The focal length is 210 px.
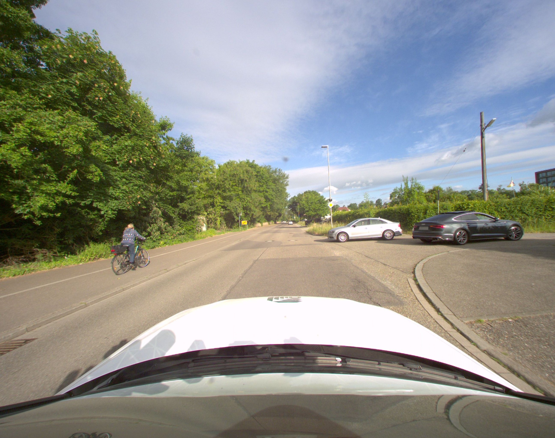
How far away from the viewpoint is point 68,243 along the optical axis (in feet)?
35.1

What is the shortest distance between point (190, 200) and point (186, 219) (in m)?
2.38

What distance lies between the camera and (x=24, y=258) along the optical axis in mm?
10011

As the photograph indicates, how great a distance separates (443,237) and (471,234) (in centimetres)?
130

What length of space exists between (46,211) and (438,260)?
12518mm

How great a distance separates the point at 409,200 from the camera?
2416 centimetres

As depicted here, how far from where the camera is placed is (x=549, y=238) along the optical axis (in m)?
9.18

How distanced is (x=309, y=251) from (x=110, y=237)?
11.9 meters

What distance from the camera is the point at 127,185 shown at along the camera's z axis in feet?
35.1

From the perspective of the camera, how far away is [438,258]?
619 centimetres

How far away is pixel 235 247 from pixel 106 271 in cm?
736

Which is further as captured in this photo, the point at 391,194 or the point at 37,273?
the point at 391,194

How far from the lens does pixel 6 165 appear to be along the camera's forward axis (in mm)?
6678

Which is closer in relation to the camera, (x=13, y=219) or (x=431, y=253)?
(x=431, y=253)

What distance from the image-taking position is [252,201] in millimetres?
39167

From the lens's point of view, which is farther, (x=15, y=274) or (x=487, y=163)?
(x=487, y=163)

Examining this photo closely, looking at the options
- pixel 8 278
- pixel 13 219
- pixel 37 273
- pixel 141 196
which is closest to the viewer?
pixel 8 278

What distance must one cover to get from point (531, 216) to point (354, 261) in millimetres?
14663

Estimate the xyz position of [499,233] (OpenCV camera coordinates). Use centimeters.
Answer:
(946, 65, 902)

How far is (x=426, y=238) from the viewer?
910cm

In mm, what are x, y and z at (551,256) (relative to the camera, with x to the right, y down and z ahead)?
(7043, 988, 5414)

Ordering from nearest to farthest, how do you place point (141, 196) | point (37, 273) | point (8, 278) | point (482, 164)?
point (8, 278)
point (37, 273)
point (141, 196)
point (482, 164)

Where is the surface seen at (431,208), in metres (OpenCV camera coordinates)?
(10.55, -0.62, 14.62)
